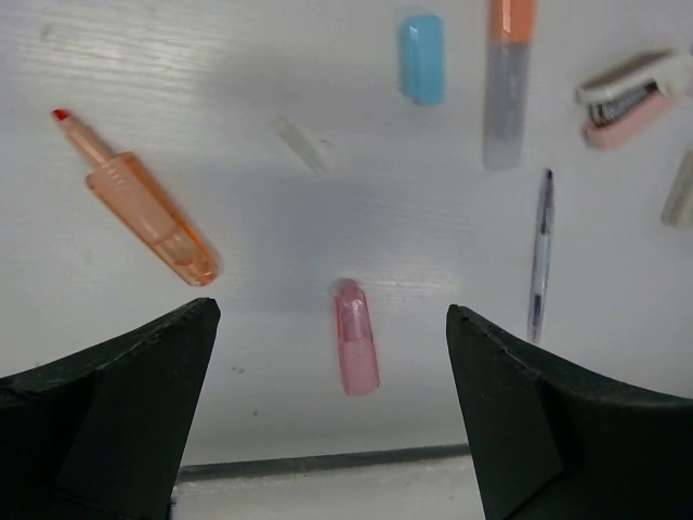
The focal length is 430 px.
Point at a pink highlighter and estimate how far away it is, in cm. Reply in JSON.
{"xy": [356, 351], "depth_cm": 29.4}
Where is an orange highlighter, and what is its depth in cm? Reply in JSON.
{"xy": [153, 217], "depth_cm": 22.7}
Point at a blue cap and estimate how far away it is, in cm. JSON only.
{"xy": [421, 60], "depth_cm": 22.8}
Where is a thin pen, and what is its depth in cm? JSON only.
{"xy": [540, 255], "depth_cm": 30.9}
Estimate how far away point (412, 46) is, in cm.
22.7
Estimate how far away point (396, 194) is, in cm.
27.0
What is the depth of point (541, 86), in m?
0.266
